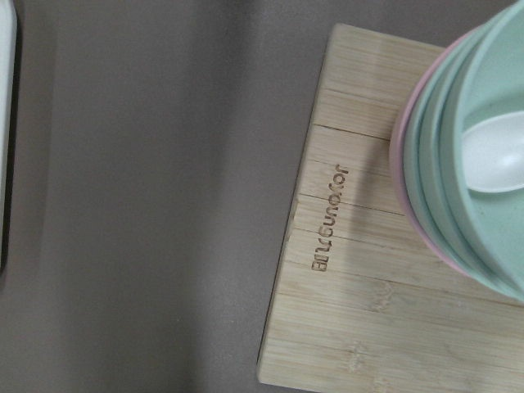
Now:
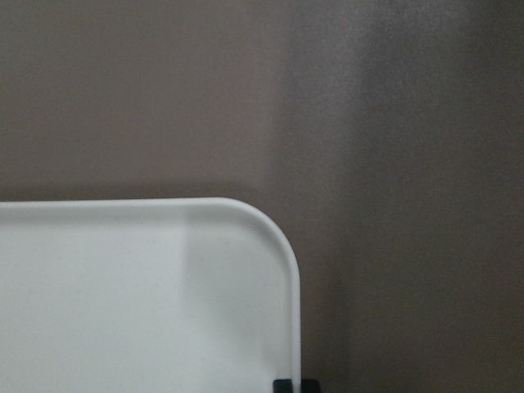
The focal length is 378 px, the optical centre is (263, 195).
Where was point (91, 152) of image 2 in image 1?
out of view
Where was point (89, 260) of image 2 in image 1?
out of view
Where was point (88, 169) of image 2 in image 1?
out of view
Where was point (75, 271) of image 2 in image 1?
out of view
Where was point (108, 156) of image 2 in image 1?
out of view
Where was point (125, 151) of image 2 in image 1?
out of view
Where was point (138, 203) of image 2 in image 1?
out of view
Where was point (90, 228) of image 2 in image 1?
out of view
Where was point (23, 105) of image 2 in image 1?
out of view
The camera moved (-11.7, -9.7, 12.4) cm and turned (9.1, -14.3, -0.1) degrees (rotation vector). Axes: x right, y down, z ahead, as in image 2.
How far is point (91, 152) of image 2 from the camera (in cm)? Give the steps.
In image 1: out of view, so can't triangulate
Estimated depth ~ 18.9 cm
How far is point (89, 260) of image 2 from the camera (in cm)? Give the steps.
In image 1: out of view, so can't triangulate
Estimated depth ~ 17.9 cm
